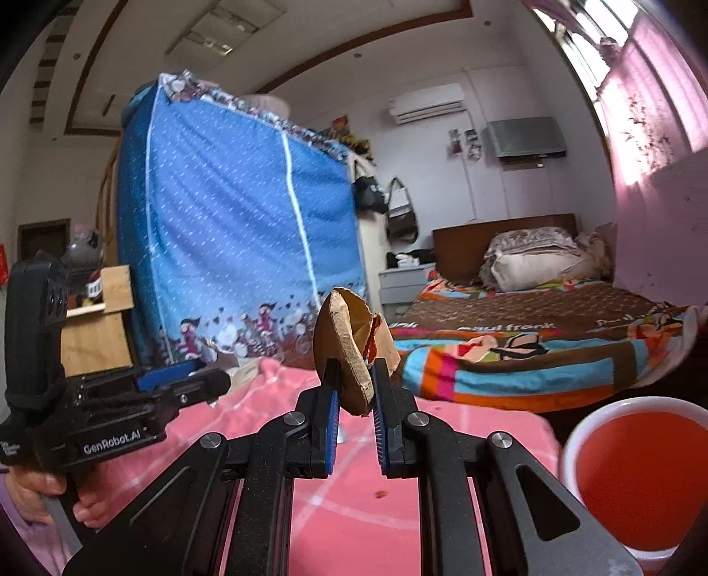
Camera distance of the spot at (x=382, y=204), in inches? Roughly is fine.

82in

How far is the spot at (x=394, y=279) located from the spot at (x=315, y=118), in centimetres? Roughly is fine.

232cm

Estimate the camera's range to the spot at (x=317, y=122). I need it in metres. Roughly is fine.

2.89m

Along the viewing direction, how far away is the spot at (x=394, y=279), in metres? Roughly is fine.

2.28m

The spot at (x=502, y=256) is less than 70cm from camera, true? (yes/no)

no

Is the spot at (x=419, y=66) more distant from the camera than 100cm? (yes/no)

yes

